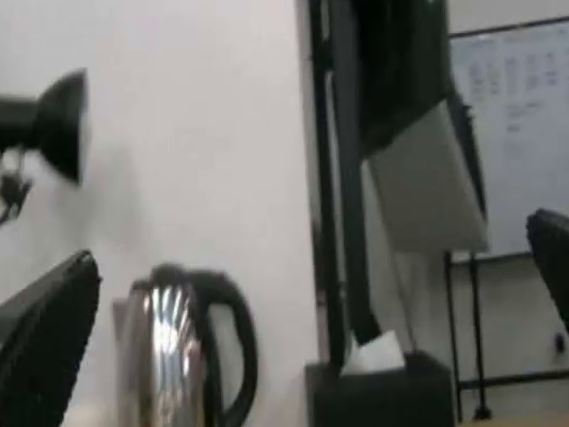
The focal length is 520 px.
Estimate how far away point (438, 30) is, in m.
0.782
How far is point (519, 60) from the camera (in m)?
2.769
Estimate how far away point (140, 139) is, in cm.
85.5
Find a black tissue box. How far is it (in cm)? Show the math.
Pixel: (390, 417)
Edges: (309, 420), (454, 404)
Span in the image = √((454 − 309)² + (420 − 404)²) = 146 px
Actual span ≈ 20.9 cm
Distance from the camera = focal length × actual span / span in the image = 520 × 20.9 / 146 = 74.4 cm
